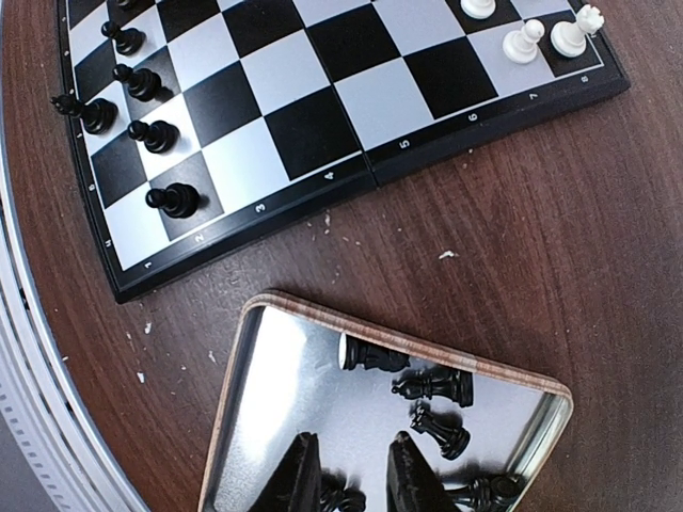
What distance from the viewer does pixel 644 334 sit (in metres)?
0.151

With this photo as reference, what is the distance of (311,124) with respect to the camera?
14.3 cm

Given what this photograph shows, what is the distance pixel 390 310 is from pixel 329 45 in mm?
121

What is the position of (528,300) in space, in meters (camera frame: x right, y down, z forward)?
(0.086, 0.022, 0.156)

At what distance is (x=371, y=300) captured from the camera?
16.3 cm

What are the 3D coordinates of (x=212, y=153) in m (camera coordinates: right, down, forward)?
(-0.058, -0.044, 0.147)

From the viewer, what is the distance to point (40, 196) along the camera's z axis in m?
0.177

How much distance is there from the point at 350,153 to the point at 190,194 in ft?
0.234

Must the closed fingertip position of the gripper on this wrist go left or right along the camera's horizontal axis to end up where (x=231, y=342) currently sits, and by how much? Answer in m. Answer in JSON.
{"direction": "left", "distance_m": 0.059}

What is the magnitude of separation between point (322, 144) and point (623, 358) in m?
0.192

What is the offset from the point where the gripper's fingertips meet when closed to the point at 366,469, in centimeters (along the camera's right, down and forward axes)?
(0.9, 6.1, 7.8)

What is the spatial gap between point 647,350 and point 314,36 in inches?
9.39

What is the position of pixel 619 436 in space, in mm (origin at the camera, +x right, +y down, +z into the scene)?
(165, 111, 156)

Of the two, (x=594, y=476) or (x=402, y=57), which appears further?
(x=594, y=476)

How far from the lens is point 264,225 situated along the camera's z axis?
0.148m

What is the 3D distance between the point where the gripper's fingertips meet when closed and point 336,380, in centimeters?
7.5

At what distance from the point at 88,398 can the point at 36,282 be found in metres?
0.086

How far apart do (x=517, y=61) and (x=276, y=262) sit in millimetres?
142

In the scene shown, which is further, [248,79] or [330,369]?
[330,369]

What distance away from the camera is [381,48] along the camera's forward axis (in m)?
0.137

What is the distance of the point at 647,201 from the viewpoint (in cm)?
14.6

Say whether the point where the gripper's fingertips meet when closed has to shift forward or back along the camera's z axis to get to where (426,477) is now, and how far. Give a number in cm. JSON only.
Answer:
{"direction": "back", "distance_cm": 2.6}

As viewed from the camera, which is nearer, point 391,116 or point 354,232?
point 391,116

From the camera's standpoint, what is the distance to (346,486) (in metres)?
0.172

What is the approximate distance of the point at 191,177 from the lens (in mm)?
149
